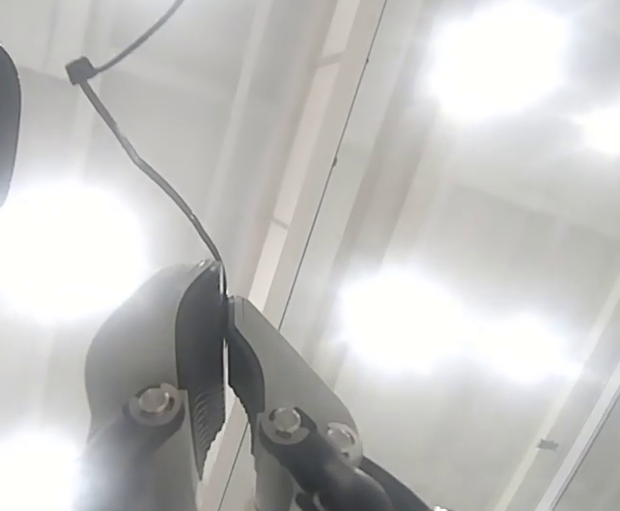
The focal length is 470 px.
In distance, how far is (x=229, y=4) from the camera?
4.29 m

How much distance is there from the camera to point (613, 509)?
4.29 m

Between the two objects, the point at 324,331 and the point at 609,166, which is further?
the point at 324,331

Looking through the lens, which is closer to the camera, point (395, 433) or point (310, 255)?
point (395, 433)

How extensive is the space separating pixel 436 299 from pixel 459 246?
49.9 cm

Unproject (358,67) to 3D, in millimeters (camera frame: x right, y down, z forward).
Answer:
(435, -1738, 4615)

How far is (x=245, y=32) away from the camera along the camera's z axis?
444.3 cm

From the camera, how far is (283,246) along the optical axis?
190.38 inches

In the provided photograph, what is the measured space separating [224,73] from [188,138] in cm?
68.4

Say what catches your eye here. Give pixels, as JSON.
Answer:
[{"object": "zip tie", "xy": [149, 169]}]

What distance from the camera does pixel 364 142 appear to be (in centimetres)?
492.7

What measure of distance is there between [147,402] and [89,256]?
4187 mm

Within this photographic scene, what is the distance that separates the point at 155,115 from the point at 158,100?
0.13m

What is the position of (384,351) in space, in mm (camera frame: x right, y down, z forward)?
(710, 915, 4531)

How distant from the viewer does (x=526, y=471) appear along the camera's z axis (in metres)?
4.11

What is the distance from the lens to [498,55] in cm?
433.3

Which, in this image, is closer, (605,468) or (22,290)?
(22,290)

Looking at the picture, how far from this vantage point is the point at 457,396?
429.3 cm
